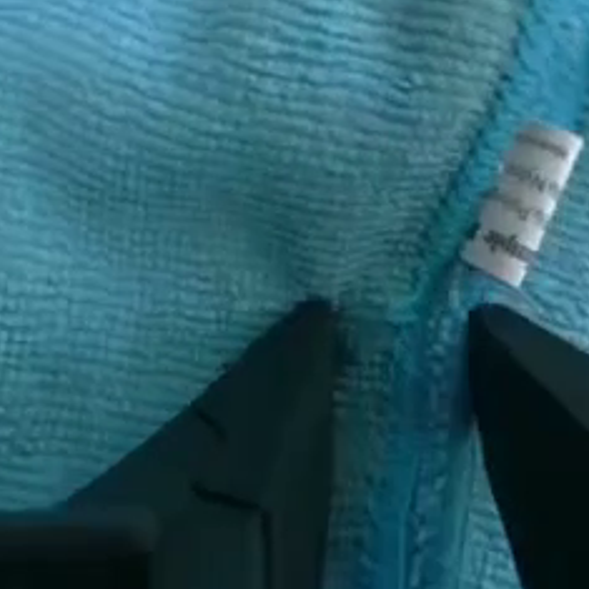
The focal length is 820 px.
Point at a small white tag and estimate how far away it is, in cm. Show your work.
Location: (525, 199)
Opposite edges: (490, 273), (552, 128)
Span in the image = sqrt((552 - 490)^2 + (273 - 128)^2) = 158 px
Actual span: about 2.0 cm
Distance = focal length * actual span / span in the image = 820 * 2.0 / 158 = 10.4 cm
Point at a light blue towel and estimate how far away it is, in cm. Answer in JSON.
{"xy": [61, 48], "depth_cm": 10.7}
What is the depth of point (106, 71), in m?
0.105
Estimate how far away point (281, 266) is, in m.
0.104
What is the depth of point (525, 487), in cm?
8.7
